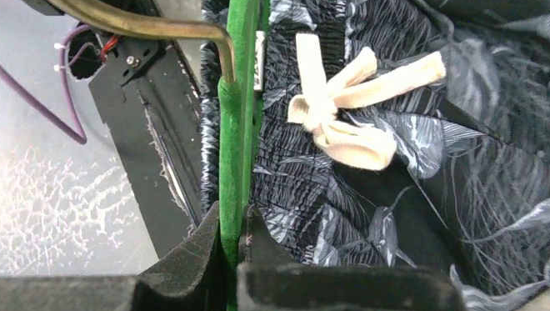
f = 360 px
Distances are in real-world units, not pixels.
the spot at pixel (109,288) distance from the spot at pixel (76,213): 17.5 inches.
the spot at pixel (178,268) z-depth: 3.1 inches.
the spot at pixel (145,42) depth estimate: 15.7 inches.
